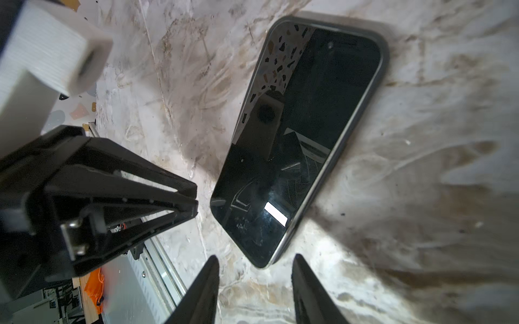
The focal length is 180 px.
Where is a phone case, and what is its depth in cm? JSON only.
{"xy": [384, 53], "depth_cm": 8.7}
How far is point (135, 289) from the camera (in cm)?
35.2
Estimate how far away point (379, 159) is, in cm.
9.5
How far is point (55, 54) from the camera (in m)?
0.08
